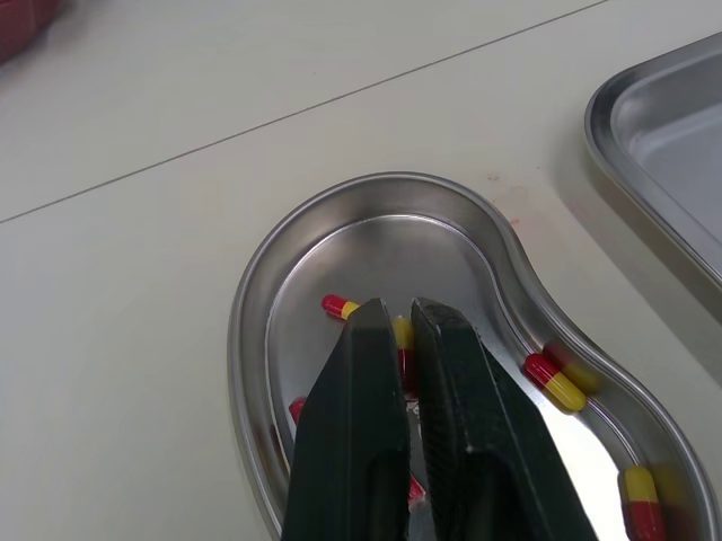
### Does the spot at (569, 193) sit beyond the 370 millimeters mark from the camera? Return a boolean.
false

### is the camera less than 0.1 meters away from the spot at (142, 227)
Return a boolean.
false

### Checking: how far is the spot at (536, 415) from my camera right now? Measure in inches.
I'd estimate 2.5 inches.

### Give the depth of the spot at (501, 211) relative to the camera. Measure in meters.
Maybe 0.198 meters.

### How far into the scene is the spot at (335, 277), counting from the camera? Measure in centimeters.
Close to 18.9 centimeters.

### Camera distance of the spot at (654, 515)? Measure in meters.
Roughly 0.122 meters from the viewpoint.

